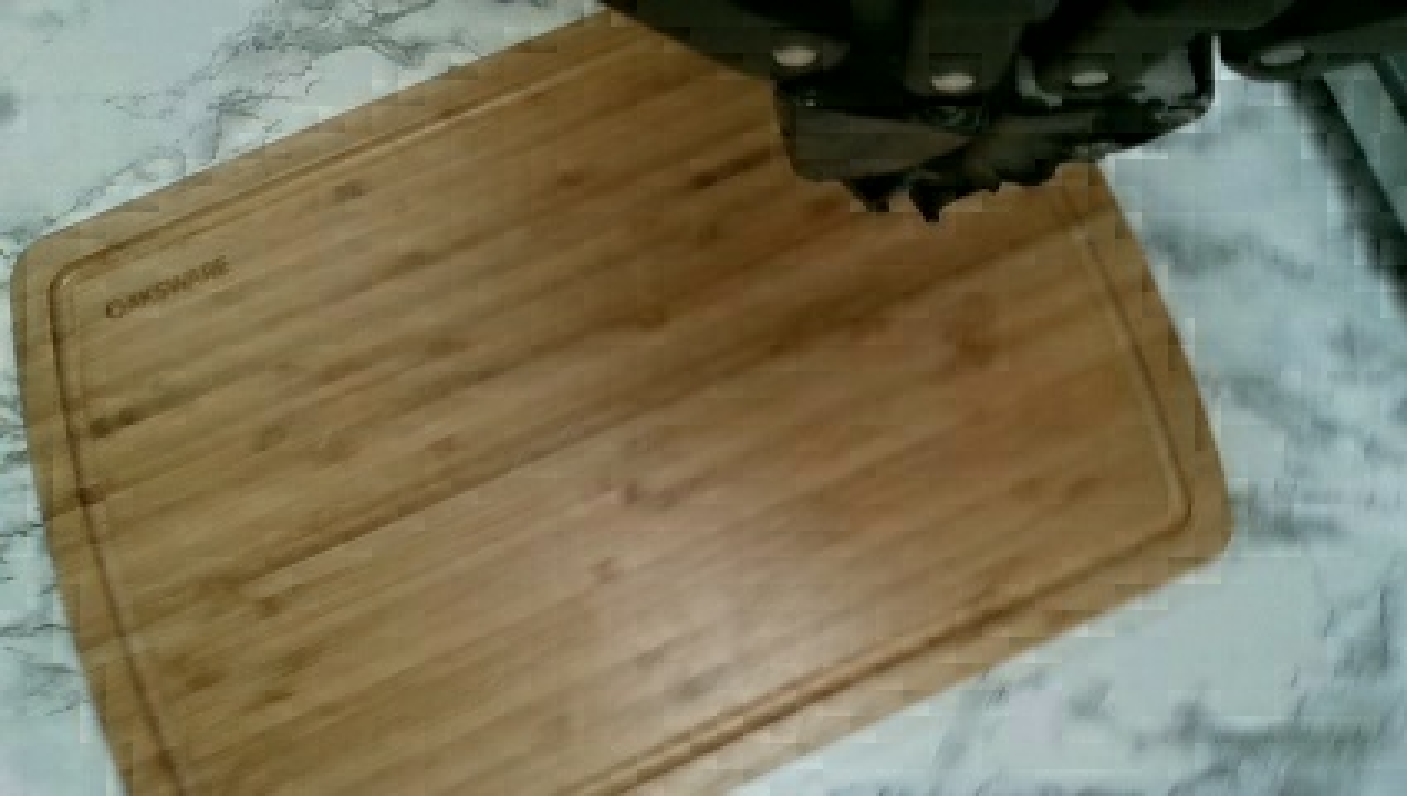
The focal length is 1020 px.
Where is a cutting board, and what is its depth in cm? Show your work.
Location: (582, 456)
Endpoints: (77, 630), (1122, 223)
Span in the image = sqrt((1122 - 77)**2 + (630 - 223)**2) = 1121 px
Physical span ~ 42.6 cm
Distance = focal length * physical span / span in the image = 1020 * 42.6 / 1121 = 38.8 cm
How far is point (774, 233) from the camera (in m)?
0.406
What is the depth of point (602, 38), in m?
0.423
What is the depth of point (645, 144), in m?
0.413
